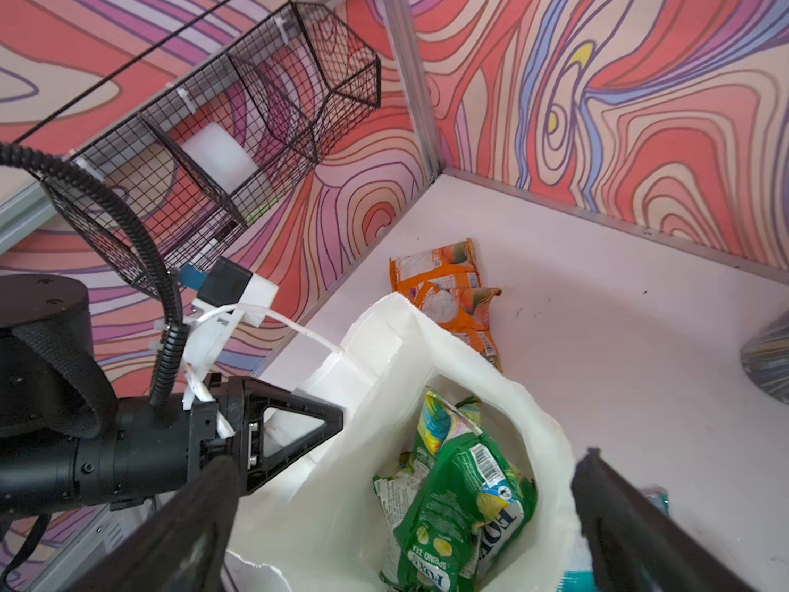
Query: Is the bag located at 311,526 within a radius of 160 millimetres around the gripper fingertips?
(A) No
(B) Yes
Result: (A) No
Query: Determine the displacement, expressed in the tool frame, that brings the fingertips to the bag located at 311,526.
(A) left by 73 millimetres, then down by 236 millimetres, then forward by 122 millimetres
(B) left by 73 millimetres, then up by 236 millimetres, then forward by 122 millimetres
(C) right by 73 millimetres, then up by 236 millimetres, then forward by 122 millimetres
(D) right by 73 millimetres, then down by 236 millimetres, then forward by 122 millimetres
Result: (A) left by 73 millimetres, then down by 236 millimetres, then forward by 122 millimetres
